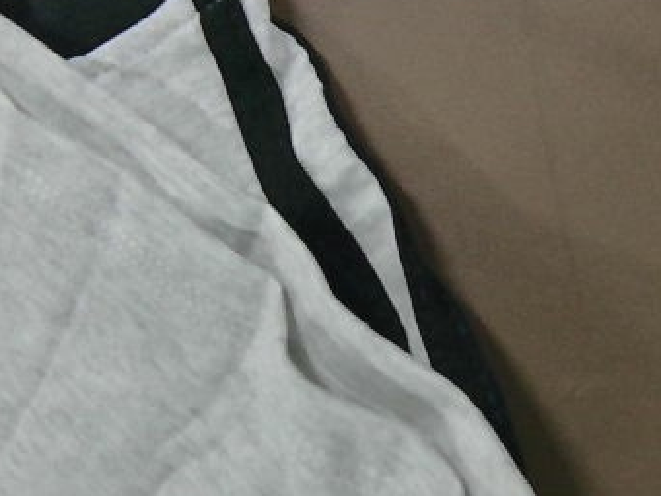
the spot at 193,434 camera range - 201 millimeters
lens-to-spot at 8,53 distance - 215 millimeters
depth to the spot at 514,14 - 178 millimeters
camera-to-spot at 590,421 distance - 174 millimeters
